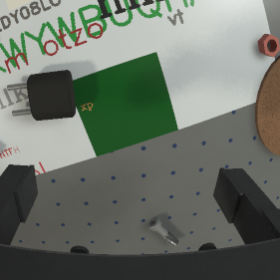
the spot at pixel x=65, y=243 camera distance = 23 cm.
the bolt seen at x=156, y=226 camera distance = 21 cm.
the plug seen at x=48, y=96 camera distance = 15 cm.
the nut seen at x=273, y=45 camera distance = 17 cm.
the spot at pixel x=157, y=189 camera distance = 21 cm.
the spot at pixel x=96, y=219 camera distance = 22 cm.
